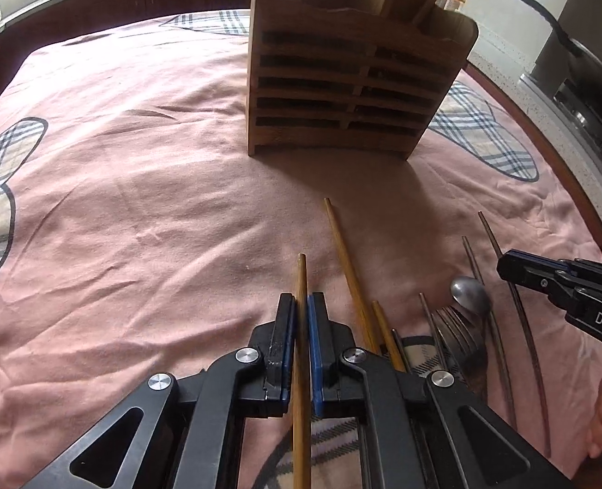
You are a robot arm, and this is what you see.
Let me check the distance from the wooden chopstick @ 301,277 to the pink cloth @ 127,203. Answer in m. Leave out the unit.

0.120

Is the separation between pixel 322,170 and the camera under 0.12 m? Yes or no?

No

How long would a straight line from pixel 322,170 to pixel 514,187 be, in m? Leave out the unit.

0.226

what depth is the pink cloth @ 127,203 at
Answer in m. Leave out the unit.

0.157

